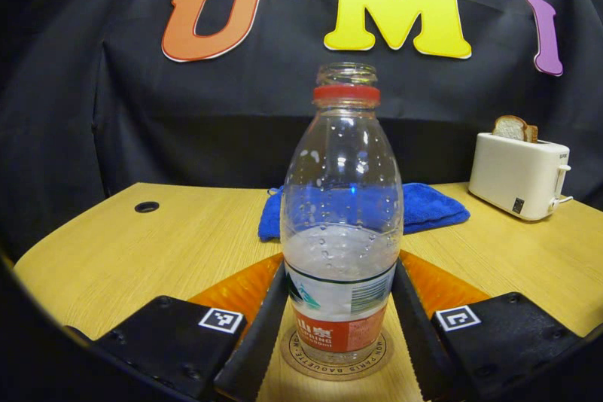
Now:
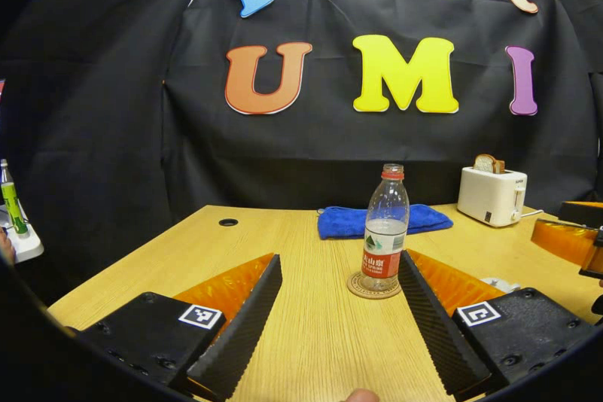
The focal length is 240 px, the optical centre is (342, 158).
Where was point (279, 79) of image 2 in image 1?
[227, 17]
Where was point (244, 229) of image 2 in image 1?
[163, 217]
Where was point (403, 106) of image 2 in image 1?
[396, 44]
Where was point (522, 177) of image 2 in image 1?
[565, 150]
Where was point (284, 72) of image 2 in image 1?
[235, 9]
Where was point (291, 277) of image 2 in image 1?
hidden
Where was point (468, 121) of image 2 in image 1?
[484, 72]
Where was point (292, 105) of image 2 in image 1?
[240, 44]
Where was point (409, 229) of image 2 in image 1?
[407, 226]
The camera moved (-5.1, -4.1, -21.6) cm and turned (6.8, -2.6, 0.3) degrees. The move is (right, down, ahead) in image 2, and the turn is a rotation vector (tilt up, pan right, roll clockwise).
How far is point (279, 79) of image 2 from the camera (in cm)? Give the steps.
In image 1: (227, 17)
Lens distortion: too large to triangulate
Depth ≈ 69.1 cm
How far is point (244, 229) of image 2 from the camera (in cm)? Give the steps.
In image 1: (163, 217)
Lens distortion: too large to triangulate
Depth ≈ 50.8 cm
